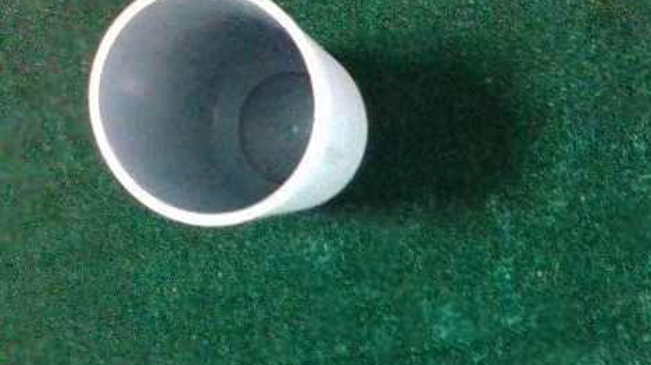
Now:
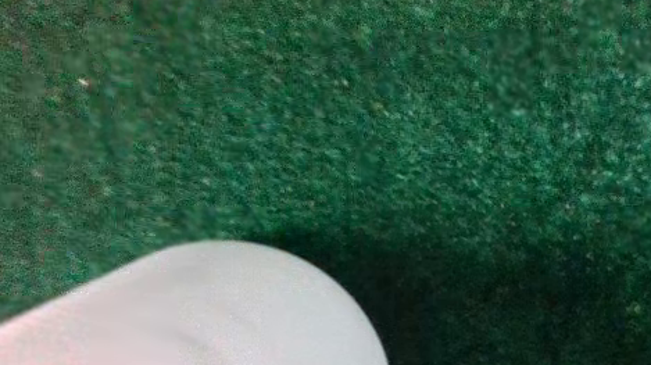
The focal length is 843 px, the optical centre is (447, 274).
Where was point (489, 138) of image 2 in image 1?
out of view
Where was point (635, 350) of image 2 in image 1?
[490, 105]
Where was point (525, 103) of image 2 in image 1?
out of view
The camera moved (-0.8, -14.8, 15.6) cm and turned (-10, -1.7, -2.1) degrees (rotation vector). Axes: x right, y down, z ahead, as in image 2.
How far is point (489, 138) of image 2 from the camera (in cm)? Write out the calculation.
Same point in image 1: out of view, so can't triangulate
Depth ≈ 17.5 cm
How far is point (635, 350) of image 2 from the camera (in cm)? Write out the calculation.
Same point in image 1: (490, 105)
Lens distortion: small
Without the rotation = (490, 105) rotated by (10, 1.7, 2.1) degrees = (527, -54)
Disparity in y = -54 − 350 = -404 px
Pixels from centre = -54 − 274 = -328 px
Depth = (focal length × move down − pixels from centre × move ahead) ÷ disparity = (843 × (-14.8) − (-328) × 15.6) ÷ (-404) = (-12476.4 − (-5116.8)) ÷ (-404) = -7359.6 ÷ (-404) = 18.2 cm
